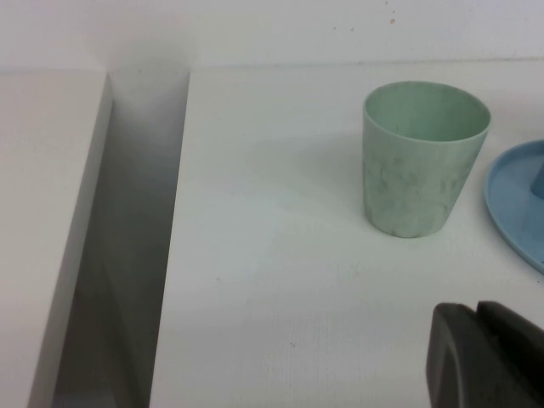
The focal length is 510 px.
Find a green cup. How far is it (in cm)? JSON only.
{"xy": [422, 158], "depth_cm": 31.0}
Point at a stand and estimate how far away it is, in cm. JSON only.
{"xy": [510, 205], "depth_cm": 39.8}
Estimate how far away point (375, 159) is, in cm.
33.6
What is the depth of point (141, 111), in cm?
64.6
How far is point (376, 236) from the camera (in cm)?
37.4
